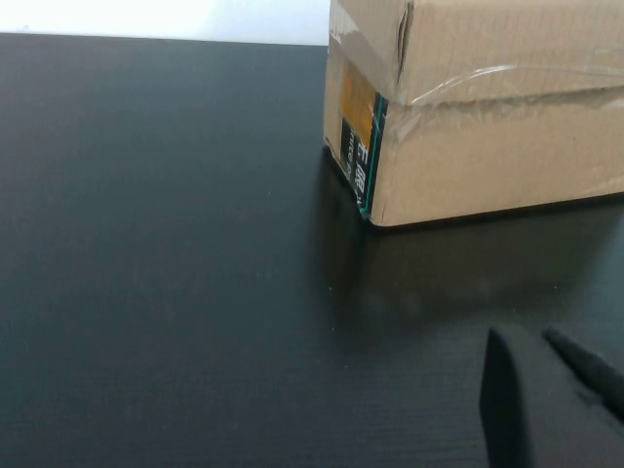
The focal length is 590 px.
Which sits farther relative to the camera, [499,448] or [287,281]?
[287,281]

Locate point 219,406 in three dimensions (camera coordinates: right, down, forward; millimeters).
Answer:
(-37, 67, 249)

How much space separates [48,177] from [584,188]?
0.33 metres

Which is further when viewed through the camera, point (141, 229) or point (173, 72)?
point (173, 72)

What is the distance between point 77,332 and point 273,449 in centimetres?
10.7

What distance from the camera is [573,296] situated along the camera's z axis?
31.6 cm

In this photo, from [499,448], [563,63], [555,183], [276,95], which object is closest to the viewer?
[499,448]

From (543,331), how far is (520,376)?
0.740 feet

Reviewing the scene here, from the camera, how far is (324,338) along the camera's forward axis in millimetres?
281

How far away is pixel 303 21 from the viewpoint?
54.8 centimetres

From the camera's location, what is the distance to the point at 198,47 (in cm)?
52.7

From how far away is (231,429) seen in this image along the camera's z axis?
241mm

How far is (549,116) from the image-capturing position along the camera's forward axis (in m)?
0.32

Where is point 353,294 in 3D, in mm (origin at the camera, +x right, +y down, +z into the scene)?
(23, 25, 305)

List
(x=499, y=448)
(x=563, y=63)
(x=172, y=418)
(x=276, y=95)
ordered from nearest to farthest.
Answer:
(x=499, y=448) < (x=172, y=418) < (x=563, y=63) < (x=276, y=95)

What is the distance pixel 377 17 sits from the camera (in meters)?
0.29

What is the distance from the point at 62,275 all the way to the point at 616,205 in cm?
33.6

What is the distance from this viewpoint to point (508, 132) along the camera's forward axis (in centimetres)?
32.0

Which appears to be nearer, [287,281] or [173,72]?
[287,281]

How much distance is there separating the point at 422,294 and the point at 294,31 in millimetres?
340

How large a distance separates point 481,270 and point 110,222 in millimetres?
208

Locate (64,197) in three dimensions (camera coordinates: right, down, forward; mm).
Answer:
(-142, -29, 348)

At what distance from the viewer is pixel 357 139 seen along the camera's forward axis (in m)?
0.34
